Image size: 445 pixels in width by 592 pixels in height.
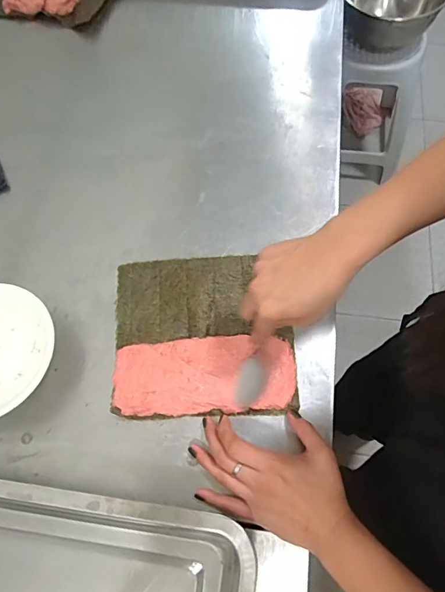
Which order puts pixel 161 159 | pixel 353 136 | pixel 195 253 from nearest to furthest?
1. pixel 195 253
2. pixel 161 159
3. pixel 353 136

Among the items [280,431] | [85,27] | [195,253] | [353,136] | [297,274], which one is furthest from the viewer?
[353,136]

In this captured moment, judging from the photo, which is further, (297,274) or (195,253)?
(195,253)

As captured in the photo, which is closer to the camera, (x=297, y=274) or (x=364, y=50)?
(x=297, y=274)

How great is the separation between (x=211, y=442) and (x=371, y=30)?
1.07m

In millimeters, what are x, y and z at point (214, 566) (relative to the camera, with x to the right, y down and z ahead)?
(-7, 250, 409)

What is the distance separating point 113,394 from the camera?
470 mm

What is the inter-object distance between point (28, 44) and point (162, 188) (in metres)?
0.34

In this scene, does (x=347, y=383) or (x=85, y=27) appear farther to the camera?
(x=347, y=383)

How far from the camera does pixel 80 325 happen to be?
0.51 metres

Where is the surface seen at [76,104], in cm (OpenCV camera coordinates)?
(-21.2, -27.9, 62.6)

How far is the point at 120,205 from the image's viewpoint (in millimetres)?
570

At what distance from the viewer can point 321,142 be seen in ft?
1.90

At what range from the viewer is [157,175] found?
58.2cm

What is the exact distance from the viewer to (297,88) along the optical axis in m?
0.62

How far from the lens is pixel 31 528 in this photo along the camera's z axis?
1.416 ft

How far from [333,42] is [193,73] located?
0.721ft

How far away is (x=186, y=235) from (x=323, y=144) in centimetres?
22.6

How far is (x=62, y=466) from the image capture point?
0.45 m

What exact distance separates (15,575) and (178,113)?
0.57 m

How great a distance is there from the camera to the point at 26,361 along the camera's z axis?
48.2 cm

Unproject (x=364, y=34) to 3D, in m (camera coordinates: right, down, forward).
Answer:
(0.355, -0.654, 1.053)

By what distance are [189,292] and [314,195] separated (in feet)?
0.67
